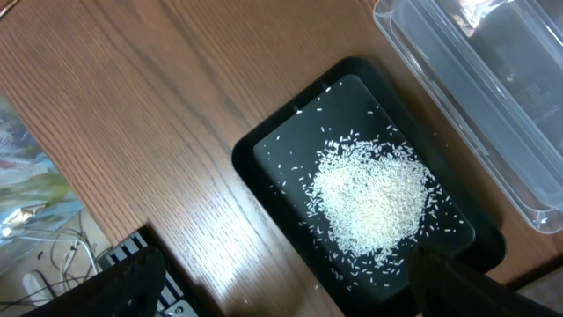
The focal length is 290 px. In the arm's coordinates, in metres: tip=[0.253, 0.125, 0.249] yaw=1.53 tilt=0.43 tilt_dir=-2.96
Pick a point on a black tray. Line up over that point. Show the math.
Black tray: at (274, 152)
Going straight down, the gripper lands at: (302, 177)
Offset right in the picture ≈ -0.035 m
Offset up in the picture ≈ 0.031 m
Picture right, in the arm's axes = (cos(yaw), sin(yaw)) = (cos(1.53), sin(1.53)) = (0.041, 0.999)
Picture up, in the arm's axes = (-sin(yaw), cos(yaw)) = (-0.999, 0.041)
Move = offset right × picture right + offset up × picture up = -0.035 × (0.041, 0.999) + 0.031 × (-0.999, 0.041) = (-0.032, -0.034) m
New position = tip + move = (0.253, 0.125) + (-0.032, -0.034) = (0.221, 0.091) m
Length of the move = √((-0.032)² + (-0.034)²) = 0.047 m
Lined up before the move (within 0.02 m)? 0.047 ≥ 0.02, so no
